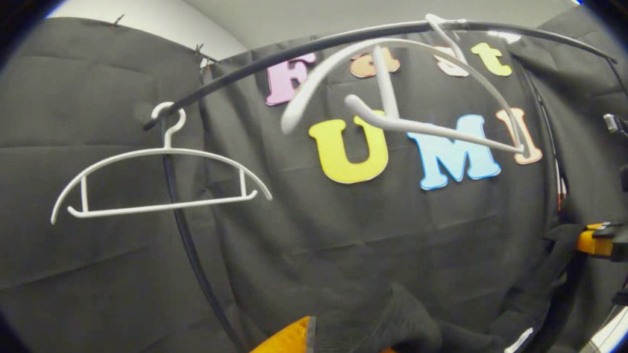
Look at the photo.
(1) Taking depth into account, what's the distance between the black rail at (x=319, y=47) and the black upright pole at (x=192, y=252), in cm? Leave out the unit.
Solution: 45.0
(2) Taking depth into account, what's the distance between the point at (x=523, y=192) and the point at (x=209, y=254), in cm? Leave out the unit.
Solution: 149.6
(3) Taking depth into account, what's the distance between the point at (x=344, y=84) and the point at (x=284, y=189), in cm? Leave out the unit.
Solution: 64.9
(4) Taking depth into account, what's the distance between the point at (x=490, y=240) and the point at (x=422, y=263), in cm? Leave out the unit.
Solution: 35.1
